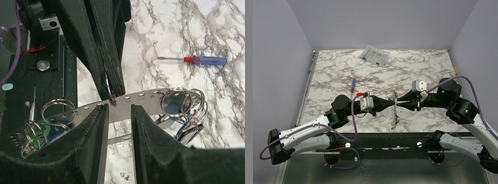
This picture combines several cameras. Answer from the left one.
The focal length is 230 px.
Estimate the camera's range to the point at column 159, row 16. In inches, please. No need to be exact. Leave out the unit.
26
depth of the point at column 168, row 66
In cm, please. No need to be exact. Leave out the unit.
59
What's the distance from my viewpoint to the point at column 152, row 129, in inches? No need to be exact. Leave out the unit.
4
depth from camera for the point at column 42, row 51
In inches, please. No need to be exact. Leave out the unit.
22
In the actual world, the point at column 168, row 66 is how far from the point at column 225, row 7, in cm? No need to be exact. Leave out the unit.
34
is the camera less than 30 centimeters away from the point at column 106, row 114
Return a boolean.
True
